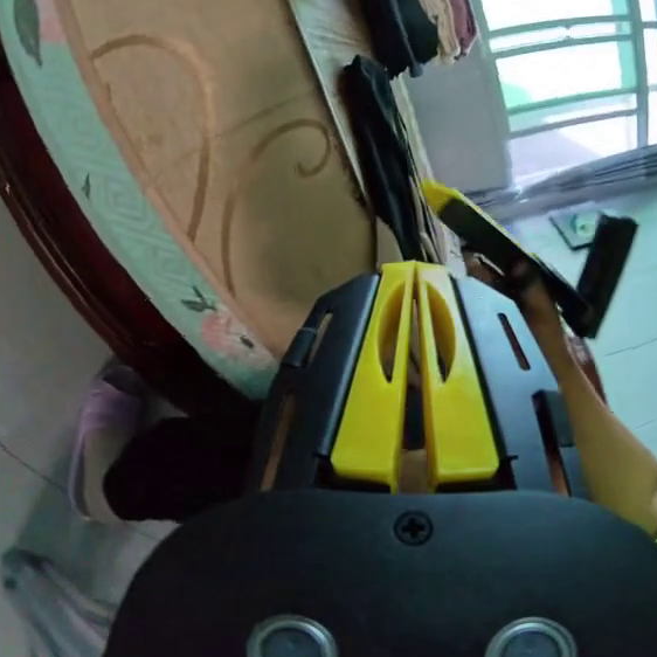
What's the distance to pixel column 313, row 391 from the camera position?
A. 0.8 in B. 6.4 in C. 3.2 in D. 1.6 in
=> C
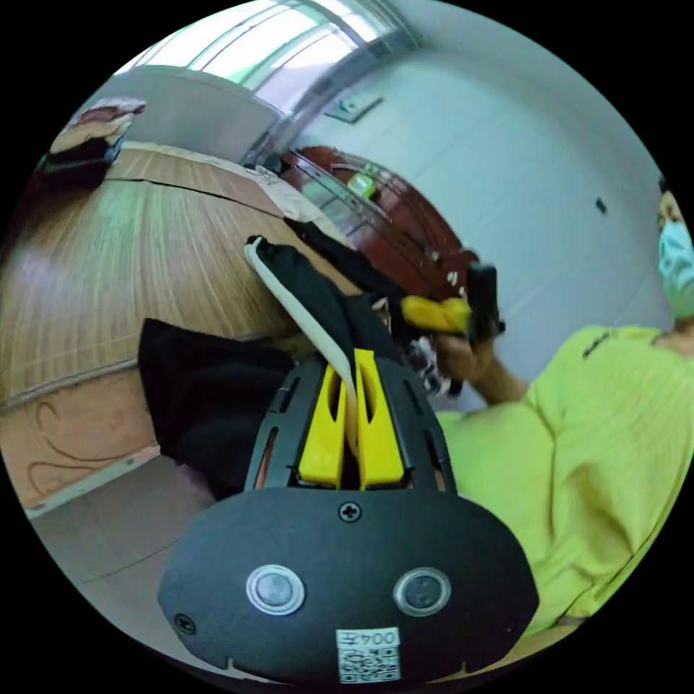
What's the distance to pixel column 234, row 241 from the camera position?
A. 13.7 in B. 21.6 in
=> B
